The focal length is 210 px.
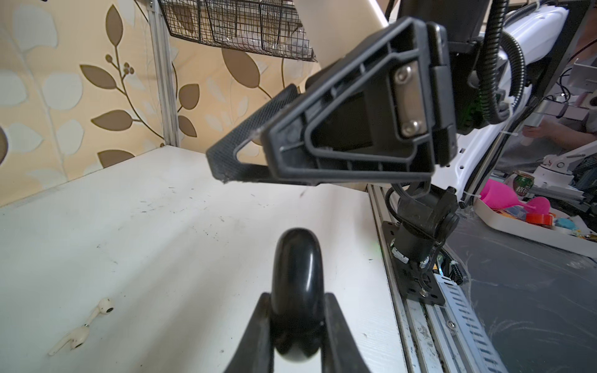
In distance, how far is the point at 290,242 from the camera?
9.2 centimetres

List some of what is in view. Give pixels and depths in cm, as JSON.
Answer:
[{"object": "glossy black charging case", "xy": [297, 258], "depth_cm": 8.6}]

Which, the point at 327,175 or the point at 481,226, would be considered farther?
the point at 481,226

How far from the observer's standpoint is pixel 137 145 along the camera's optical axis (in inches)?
25.73

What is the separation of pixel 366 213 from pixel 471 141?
27.6cm

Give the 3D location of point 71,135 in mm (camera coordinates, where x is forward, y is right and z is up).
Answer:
(484, -528, 110)

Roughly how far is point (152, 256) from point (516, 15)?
0.604m

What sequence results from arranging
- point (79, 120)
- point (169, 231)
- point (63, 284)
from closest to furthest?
1. point (63, 284)
2. point (169, 231)
3. point (79, 120)

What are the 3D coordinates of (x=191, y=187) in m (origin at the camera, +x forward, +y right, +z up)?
(0.522, -0.267, -0.003)

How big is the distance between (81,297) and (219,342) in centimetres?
19.0

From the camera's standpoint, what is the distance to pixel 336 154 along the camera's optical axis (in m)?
0.076

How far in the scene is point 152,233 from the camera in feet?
1.235

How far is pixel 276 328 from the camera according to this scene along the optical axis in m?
0.075

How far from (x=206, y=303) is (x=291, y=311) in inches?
10.49

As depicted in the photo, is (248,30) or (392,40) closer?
(392,40)

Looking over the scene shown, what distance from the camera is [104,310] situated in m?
0.252

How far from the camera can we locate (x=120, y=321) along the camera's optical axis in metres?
0.251

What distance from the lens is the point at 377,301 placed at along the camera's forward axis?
329 millimetres
